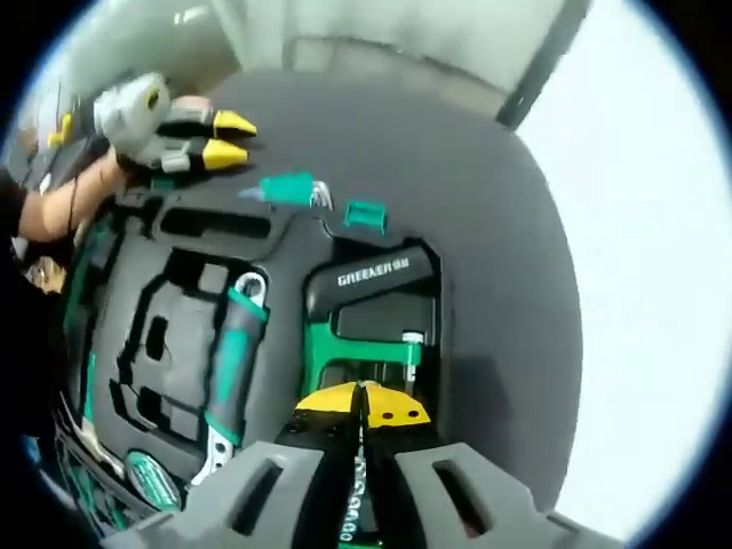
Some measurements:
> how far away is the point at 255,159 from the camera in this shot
23.6 centimetres, roughly.
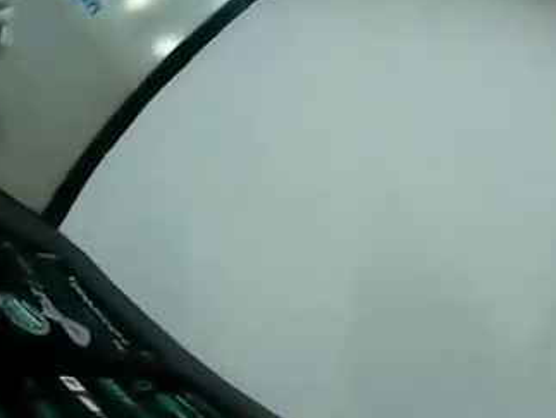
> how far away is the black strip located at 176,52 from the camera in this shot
109.6 centimetres, roughly.
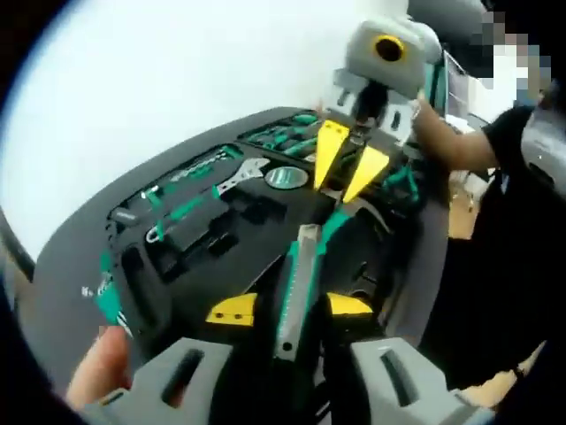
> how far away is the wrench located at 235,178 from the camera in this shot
24.7 centimetres, roughly.
